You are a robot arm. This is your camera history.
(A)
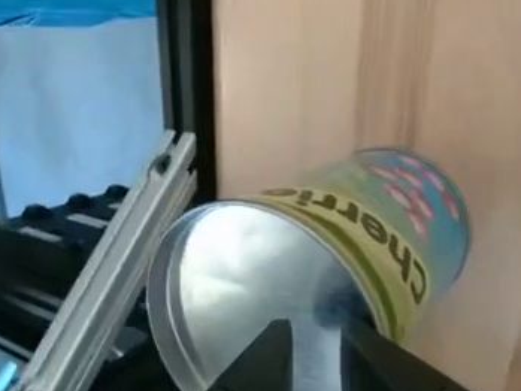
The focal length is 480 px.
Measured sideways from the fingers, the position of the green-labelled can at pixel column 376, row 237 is 12 mm right.
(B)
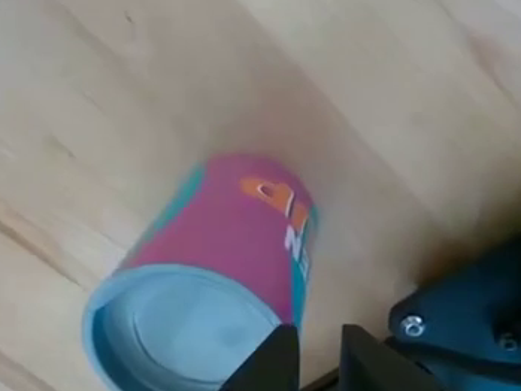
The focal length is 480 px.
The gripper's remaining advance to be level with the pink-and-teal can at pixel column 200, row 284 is 25 mm.
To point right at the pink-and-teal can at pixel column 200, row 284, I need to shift 31 mm left and 3 mm up.
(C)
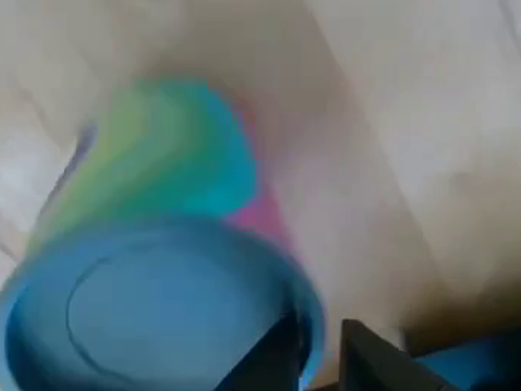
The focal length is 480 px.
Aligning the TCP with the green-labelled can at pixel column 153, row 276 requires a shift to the left.
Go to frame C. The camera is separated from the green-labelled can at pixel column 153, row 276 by 109 mm.
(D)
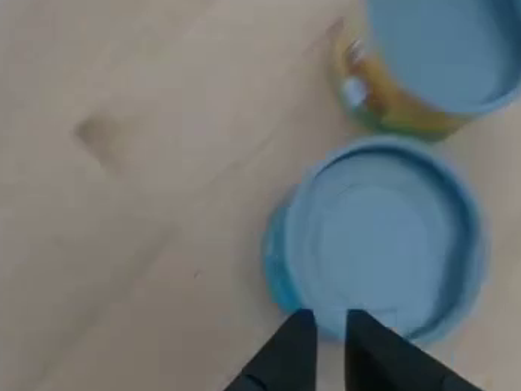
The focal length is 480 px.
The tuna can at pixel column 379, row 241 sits 48 mm from the gripper's fingertips.
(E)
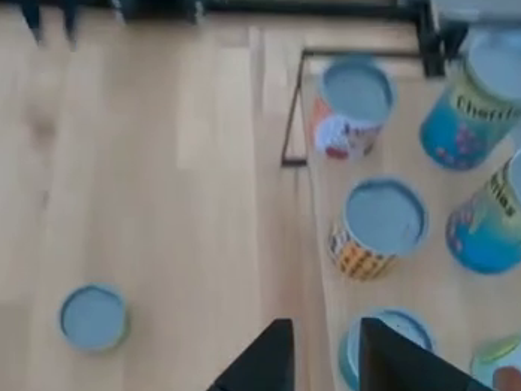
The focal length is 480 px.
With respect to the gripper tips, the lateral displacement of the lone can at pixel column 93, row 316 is 193 mm left.
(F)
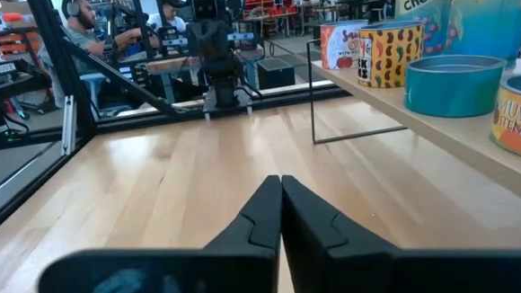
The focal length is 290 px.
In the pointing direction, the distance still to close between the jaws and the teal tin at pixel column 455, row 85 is 106 mm.
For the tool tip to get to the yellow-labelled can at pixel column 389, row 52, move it 124 mm right, 39 mm up and 200 mm forward.
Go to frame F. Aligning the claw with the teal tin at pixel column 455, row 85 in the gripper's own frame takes 131 mm right and 23 mm up.
